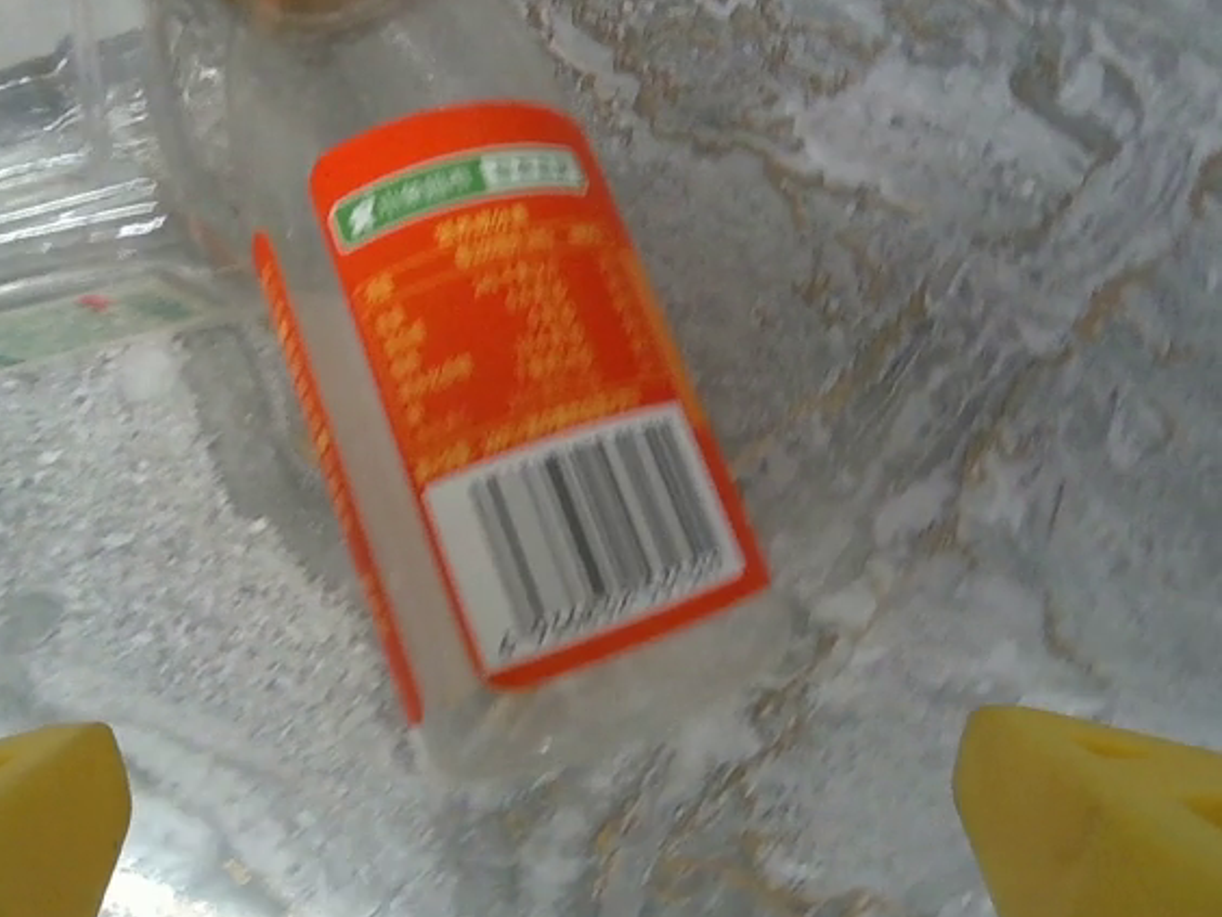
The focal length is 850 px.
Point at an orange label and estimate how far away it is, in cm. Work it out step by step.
Location: (583, 519)
Endpoints: (422, 112), (631, 645)
Apparent span = sqrt((631 - 422)^2 + (645 - 112)^2) = 573 px
True span: about 7.4 cm
Distance = focal length * true span / apparent span = 850 * 7.4 / 573 = 11.0 cm
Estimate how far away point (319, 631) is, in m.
0.17
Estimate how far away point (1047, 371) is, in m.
0.16
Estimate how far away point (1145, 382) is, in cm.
16.0
